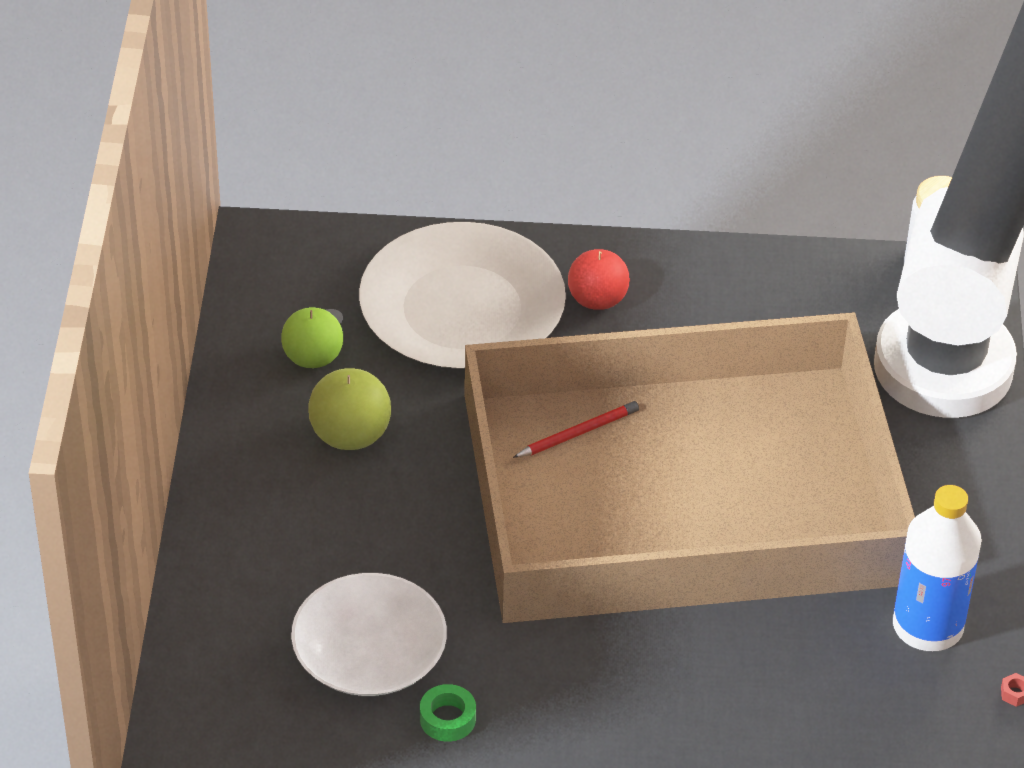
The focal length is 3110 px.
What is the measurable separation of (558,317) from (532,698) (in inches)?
18.87

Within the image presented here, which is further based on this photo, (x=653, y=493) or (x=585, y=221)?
(x=585, y=221)

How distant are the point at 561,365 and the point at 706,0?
186.8 centimetres

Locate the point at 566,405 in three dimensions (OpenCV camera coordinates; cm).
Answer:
(5.6, 2.2, 316.8)

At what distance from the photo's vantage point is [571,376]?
3.166m

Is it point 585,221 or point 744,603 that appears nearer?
point 744,603

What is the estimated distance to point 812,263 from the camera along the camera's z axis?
3321 mm

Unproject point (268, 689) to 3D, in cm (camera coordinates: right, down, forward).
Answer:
(-22.8, 28.7, 291.6)

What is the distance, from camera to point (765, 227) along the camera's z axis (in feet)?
14.941

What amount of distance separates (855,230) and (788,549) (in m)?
1.664

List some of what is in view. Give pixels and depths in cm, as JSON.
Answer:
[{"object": "bowl", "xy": [369, 634], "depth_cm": 295.8}, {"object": "nut", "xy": [1010, 694], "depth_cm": 291.1}]

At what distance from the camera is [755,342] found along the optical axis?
10.385ft

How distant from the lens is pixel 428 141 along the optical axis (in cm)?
466.9

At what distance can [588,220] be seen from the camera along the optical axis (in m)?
4.557

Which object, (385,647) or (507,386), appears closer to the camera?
(385,647)

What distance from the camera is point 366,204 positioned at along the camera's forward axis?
4572 millimetres

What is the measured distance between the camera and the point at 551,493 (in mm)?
3086

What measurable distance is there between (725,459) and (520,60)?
70.31 inches
